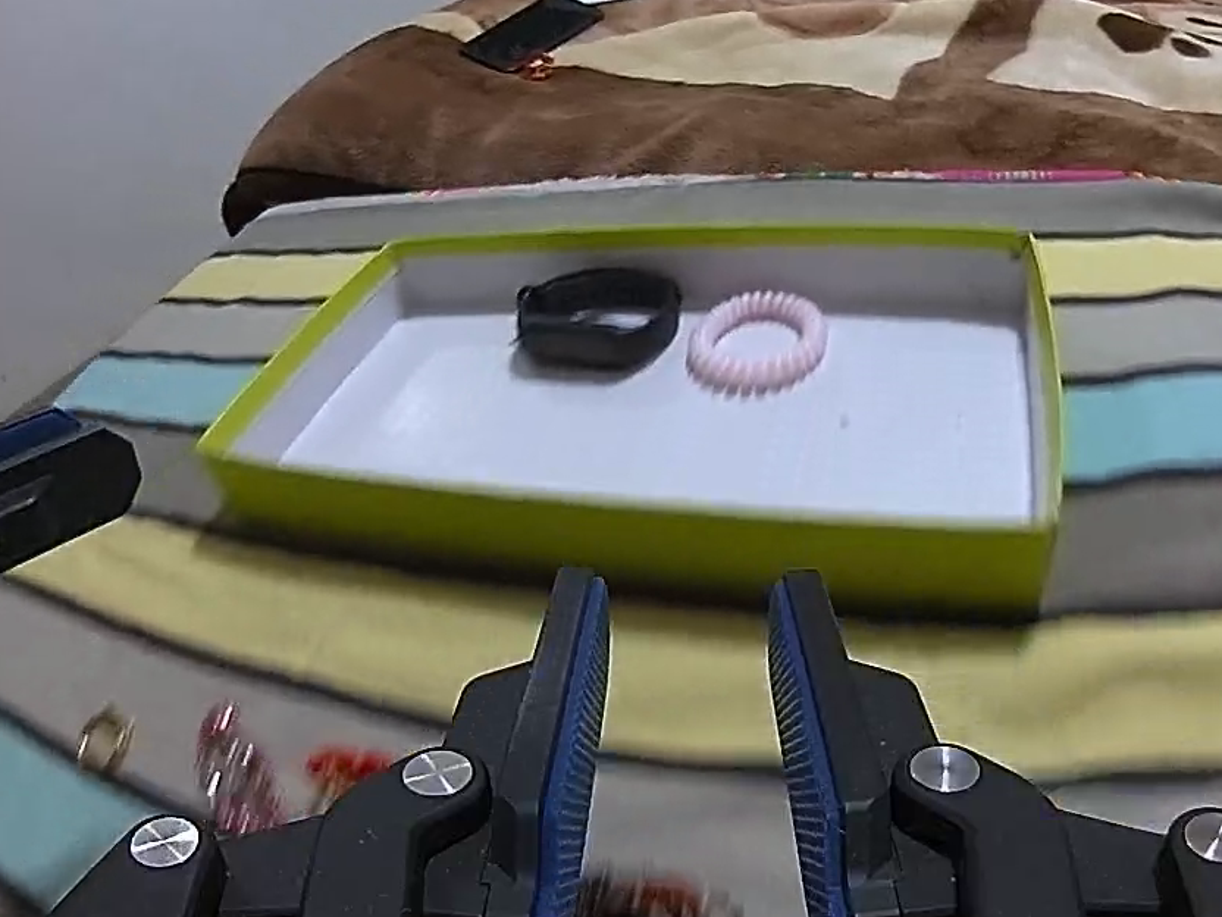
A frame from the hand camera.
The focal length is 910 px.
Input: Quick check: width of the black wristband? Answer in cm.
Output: 6.2 centimeters
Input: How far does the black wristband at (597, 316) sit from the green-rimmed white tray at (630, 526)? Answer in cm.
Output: 13.3 centimeters
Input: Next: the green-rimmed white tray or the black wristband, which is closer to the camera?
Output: The green-rimmed white tray
